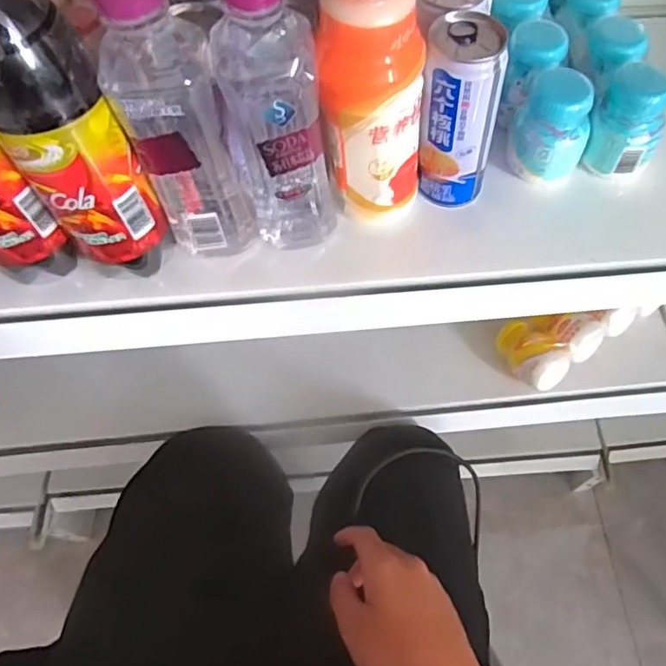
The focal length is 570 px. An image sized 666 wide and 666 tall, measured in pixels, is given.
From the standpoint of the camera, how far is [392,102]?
12.93 inches

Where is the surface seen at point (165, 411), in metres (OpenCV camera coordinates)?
(-0.199, 0.092, 0.727)

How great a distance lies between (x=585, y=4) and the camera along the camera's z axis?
1.346ft

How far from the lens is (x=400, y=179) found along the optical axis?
1.294ft

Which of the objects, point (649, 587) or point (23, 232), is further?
point (649, 587)

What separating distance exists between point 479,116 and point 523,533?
0.83 m

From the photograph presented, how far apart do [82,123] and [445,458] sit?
1.416ft

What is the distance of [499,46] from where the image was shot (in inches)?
12.75

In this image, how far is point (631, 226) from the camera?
479mm

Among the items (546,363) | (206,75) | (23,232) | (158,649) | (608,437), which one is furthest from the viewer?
(608,437)

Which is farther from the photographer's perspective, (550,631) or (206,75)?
(550,631)

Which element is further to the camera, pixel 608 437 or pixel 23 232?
pixel 608 437

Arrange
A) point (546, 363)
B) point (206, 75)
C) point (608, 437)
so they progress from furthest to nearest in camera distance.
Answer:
point (608, 437) → point (546, 363) → point (206, 75)

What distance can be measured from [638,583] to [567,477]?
0.656 feet

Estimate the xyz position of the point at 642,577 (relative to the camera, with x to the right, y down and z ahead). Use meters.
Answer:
(0.526, 0.414, 0.947)

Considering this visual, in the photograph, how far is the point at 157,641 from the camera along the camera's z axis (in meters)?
0.53

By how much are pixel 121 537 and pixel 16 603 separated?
2.249 feet

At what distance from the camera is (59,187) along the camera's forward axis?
33.1 cm

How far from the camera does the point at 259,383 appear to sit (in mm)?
764

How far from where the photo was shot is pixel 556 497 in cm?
99.3

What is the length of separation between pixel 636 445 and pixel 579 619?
0.992 ft

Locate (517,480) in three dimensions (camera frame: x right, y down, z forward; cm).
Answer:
(32.8, 26.0, 100.2)

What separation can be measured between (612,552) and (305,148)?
933 mm
